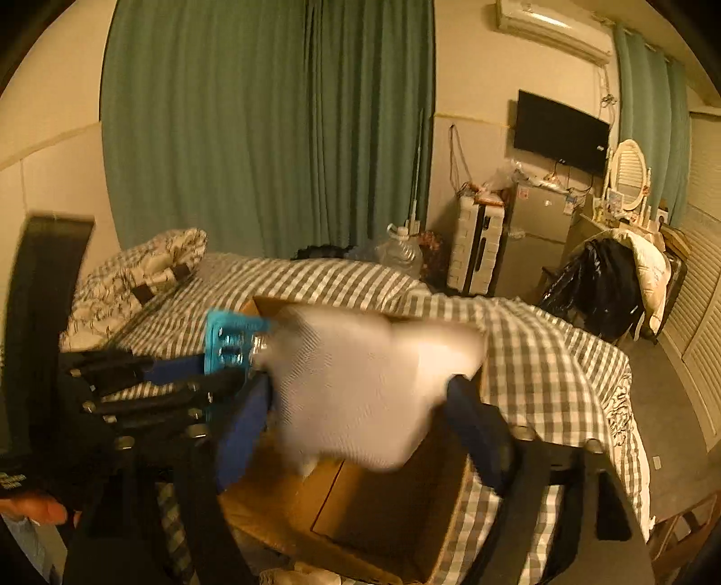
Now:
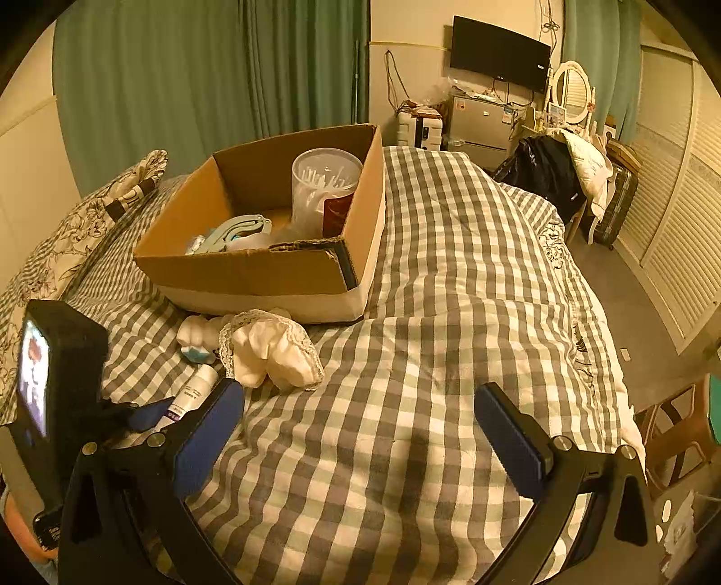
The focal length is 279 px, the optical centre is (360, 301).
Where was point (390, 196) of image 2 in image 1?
hidden
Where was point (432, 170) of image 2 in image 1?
[526, 366]
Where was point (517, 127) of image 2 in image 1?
[576, 215]
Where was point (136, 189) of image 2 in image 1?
[168, 274]
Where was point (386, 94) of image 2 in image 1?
[448, 172]
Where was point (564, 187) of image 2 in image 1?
[625, 298]
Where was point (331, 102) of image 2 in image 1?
[392, 175]
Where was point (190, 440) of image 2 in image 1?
on the gripper
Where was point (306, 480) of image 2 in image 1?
out of view
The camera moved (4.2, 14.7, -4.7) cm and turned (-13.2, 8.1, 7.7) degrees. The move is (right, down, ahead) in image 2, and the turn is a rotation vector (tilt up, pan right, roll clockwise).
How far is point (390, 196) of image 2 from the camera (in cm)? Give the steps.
Match in image 1: hidden, so can't triangulate
Depth by eye: about 32.3 cm
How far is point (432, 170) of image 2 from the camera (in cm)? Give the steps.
Match in image 1: (526, 366)
Lens distortion: too large to triangulate
Depth by eye: about 30.5 cm
